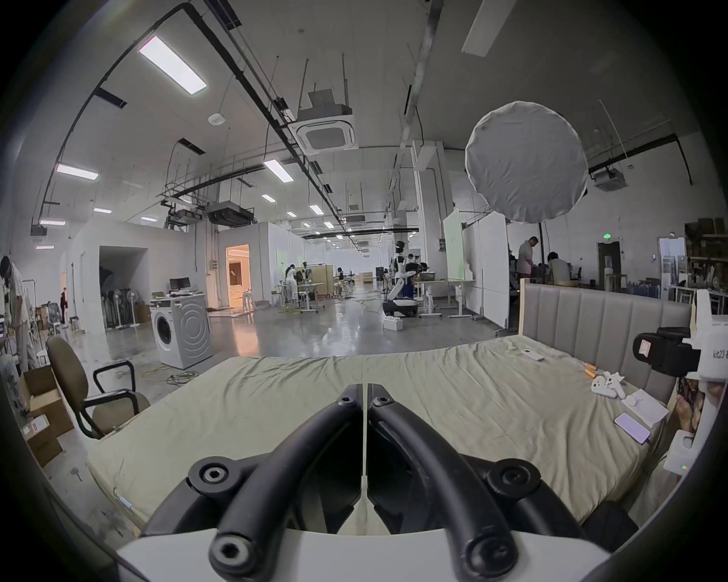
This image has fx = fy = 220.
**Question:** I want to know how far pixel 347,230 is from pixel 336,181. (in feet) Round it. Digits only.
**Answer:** 7

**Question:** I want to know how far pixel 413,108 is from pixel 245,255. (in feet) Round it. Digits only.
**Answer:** 22

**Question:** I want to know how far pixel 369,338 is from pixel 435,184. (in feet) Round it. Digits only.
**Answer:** 17

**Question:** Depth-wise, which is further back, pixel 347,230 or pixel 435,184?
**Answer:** pixel 347,230

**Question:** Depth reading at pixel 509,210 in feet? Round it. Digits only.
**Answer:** 4

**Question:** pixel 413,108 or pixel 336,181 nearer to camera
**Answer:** pixel 413,108

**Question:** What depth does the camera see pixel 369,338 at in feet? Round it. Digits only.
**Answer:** 10

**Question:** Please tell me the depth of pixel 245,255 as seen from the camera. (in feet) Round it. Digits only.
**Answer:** 23

